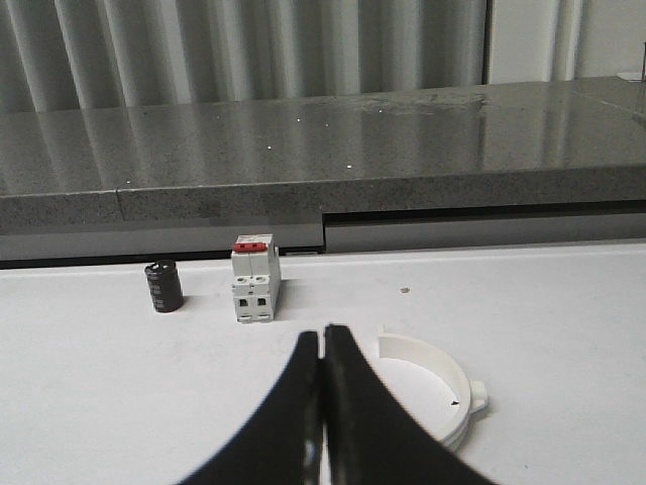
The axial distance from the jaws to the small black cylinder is 34.1 centimeters.
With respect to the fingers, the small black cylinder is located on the left.
